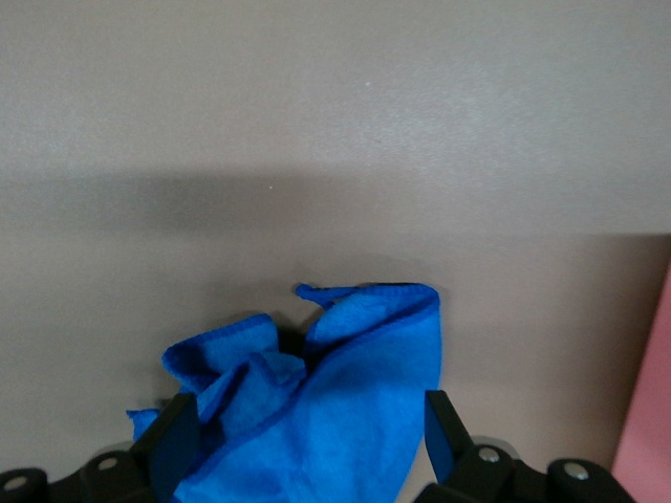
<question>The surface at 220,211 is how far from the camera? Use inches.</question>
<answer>The camera is 8.0 in from the surface at 220,211.</answer>
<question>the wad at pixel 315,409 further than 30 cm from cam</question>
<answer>no</answer>
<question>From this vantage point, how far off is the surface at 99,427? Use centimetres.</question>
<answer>Approximately 23.1 cm.</answer>
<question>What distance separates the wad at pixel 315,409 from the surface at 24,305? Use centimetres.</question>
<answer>About 16.5 cm apart.</answer>
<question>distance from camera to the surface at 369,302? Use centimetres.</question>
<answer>It's 20.6 cm away.</answer>
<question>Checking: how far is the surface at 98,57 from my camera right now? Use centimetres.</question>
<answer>18.8 cm from the camera.</answer>
